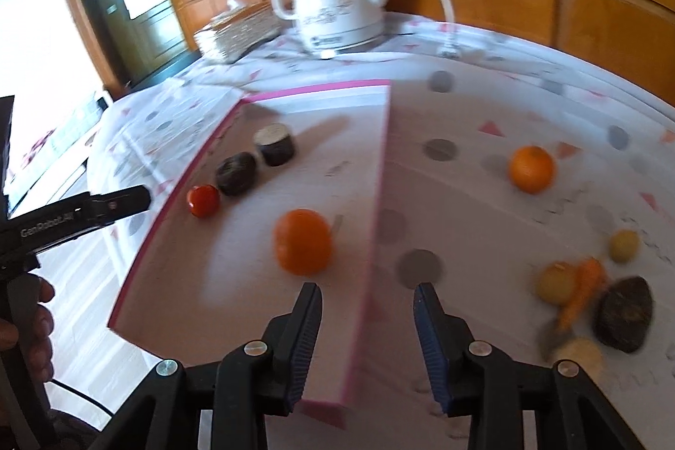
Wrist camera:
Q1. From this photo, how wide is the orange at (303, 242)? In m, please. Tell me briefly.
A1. The orange at (303, 242) is roughly 0.037 m across.

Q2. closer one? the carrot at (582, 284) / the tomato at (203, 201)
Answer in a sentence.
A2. The nearer to the camera, of the carrot at (582, 284) and the tomato at (203, 201), is the carrot.

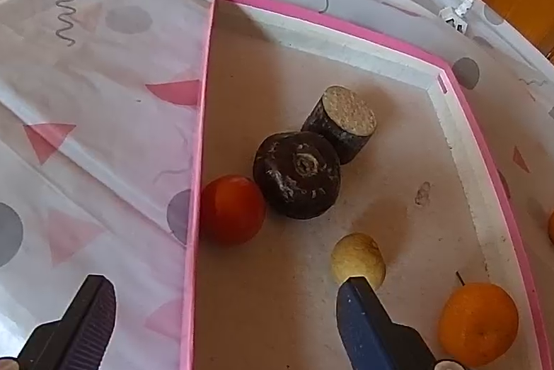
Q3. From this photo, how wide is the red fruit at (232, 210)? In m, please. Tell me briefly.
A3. The red fruit at (232, 210) is roughly 0.027 m across.

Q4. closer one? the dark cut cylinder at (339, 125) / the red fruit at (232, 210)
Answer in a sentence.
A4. The nearer to the camera, of the dark cut cylinder at (339, 125) and the red fruit at (232, 210), is the red fruit.

